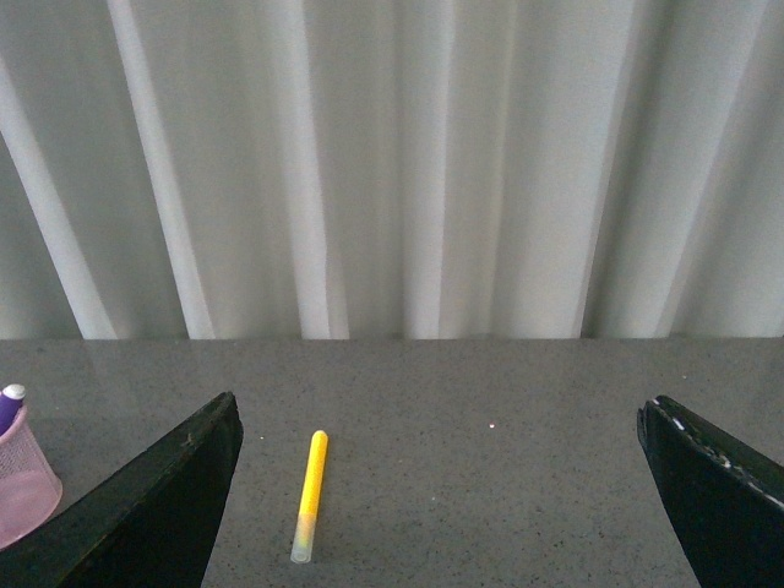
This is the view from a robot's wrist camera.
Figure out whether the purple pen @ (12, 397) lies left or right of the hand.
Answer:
Left
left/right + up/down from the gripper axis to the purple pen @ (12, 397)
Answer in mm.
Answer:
Left by 317 mm and down by 195 mm
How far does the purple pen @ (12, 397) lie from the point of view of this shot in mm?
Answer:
392 mm
